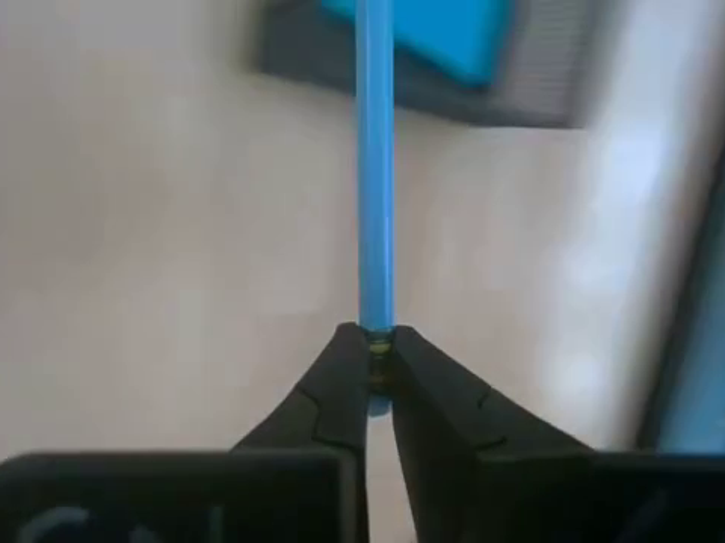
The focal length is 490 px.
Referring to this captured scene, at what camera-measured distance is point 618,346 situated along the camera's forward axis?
30.6 cm

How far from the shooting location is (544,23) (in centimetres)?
19.9

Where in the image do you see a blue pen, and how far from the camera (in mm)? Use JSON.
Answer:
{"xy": [375, 168], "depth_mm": 91}

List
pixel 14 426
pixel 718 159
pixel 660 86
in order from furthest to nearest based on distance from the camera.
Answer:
pixel 718 159 → pixel 660 86 → pixel 14 426

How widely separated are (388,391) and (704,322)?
309 millimetres

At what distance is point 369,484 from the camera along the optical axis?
237 millimetres

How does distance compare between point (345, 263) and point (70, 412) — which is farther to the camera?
point (345, 263)

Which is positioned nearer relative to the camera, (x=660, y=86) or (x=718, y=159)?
(x=660, y=86)

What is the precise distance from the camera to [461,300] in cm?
23.2

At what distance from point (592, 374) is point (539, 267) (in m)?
0.093

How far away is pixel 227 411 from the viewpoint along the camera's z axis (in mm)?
186

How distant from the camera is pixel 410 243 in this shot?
208 millimetres

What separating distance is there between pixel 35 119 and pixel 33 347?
70mm

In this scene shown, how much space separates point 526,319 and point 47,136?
22.4cm

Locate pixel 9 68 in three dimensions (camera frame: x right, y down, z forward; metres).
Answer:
(-0.096, -0.056, 0.124)

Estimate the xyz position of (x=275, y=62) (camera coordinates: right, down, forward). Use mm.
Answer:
(-29, -69, 160)

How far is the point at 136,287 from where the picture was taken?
0.157 meters

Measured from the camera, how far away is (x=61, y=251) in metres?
0.142
